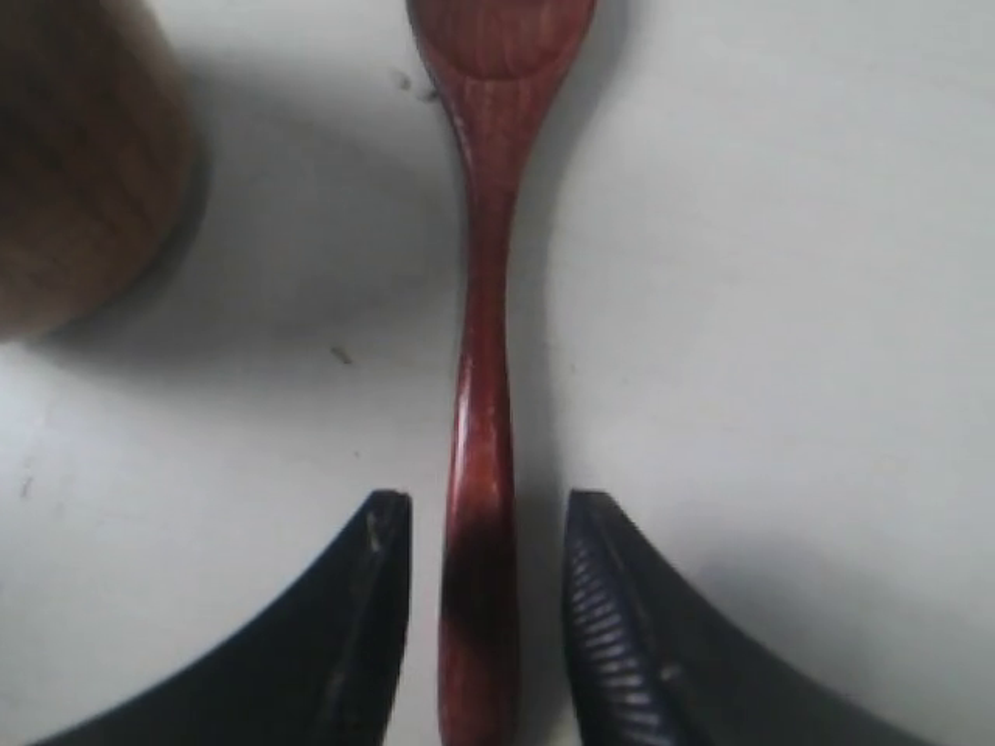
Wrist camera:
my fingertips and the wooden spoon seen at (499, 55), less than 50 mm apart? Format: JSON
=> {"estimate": false}
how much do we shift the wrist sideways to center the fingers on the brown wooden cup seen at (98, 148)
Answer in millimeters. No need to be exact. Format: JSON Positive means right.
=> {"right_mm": -57}
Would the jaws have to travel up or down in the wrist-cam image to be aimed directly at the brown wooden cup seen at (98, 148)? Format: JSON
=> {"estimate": "up"}
